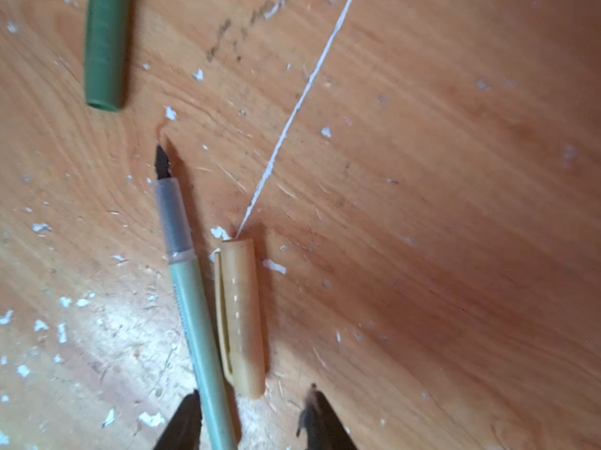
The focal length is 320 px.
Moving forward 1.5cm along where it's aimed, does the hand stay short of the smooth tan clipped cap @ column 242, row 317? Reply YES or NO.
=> YES
